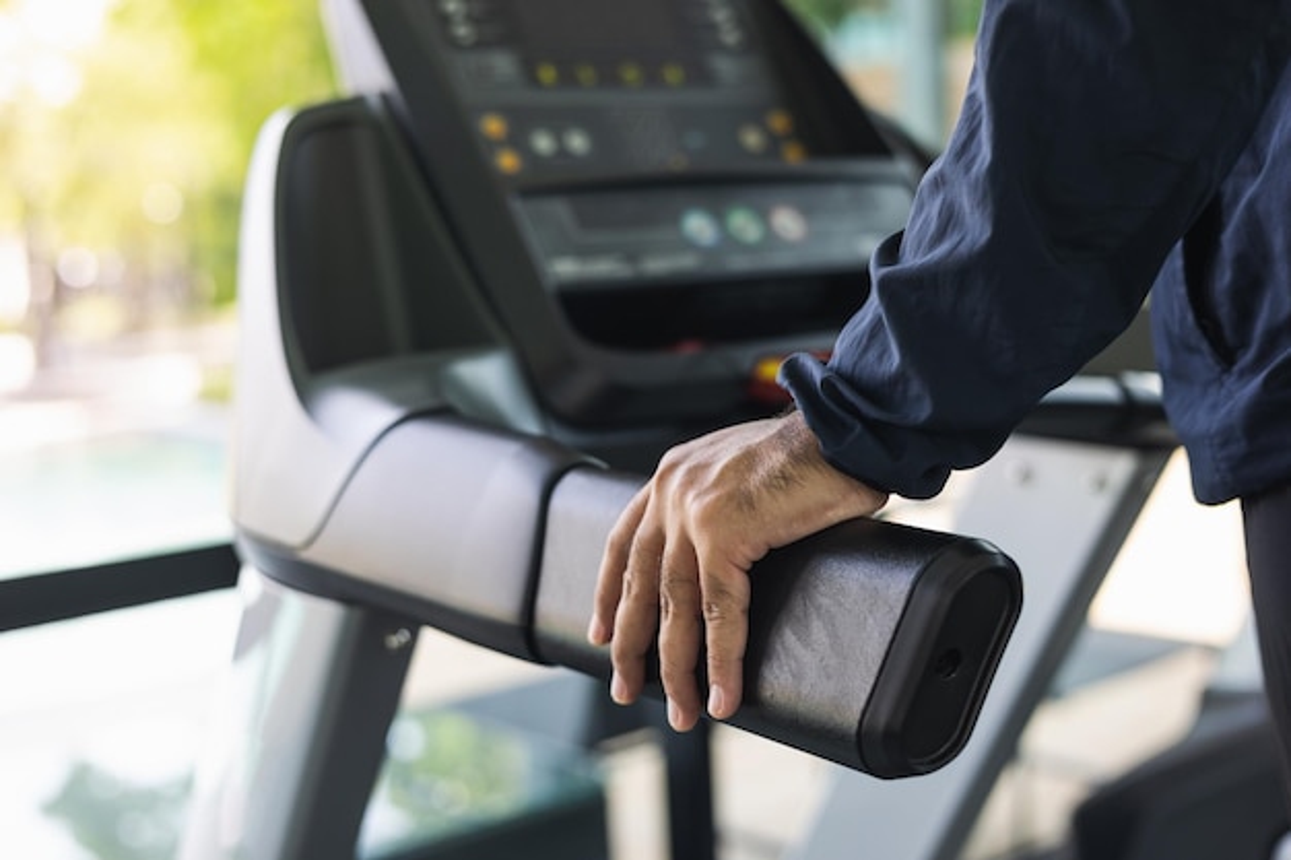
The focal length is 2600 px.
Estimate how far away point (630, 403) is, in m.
1.705
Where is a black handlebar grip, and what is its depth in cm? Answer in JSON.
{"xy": [819, 630], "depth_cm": 117.7}
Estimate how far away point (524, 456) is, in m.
1.404
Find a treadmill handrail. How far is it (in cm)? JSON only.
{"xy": [537, 561], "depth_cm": 136.1}
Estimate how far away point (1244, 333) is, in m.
1.286
